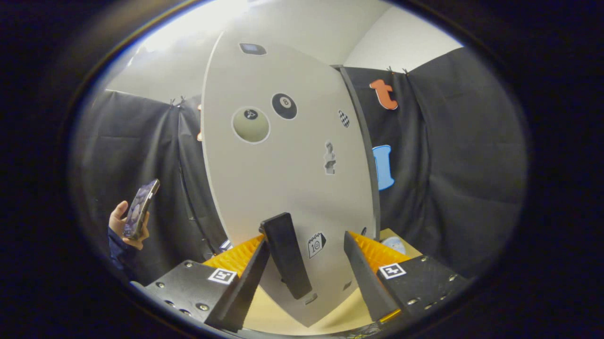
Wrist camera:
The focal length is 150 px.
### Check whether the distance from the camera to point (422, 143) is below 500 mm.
No

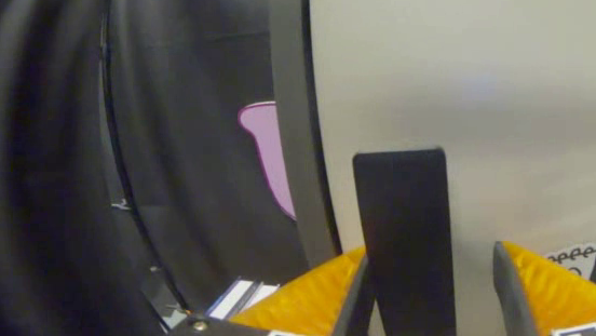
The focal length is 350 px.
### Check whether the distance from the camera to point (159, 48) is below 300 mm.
No

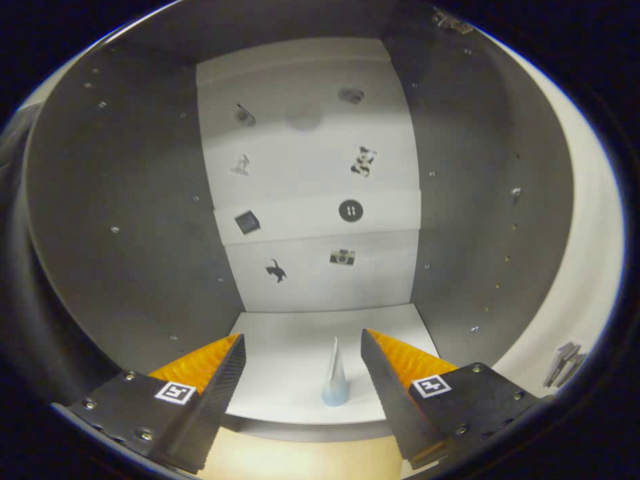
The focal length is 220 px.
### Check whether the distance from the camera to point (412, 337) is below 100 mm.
No

